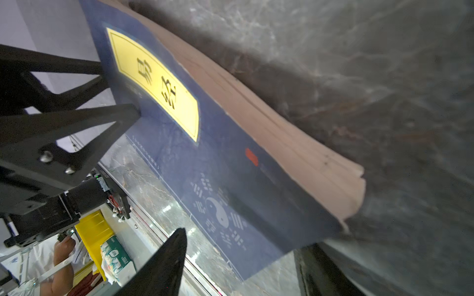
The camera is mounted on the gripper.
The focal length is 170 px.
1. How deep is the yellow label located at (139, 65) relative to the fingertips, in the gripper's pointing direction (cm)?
It's 5.7 centimetres.
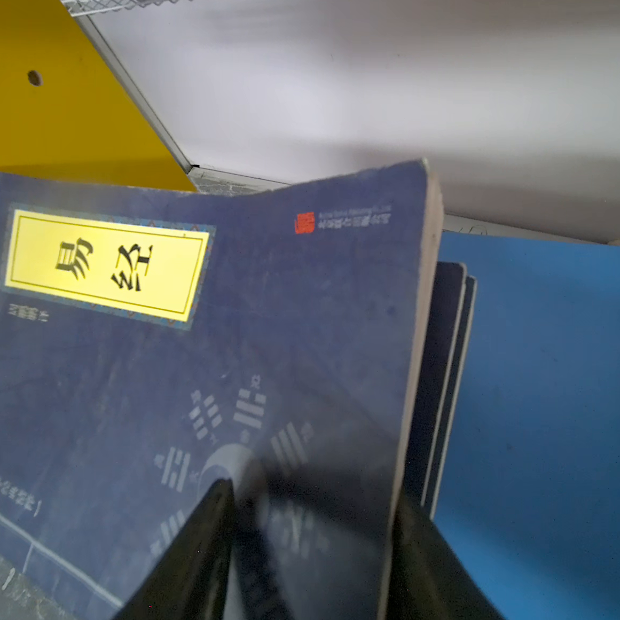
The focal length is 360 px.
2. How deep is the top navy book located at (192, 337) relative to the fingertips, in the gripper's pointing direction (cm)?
It's 3.7 centimetres.
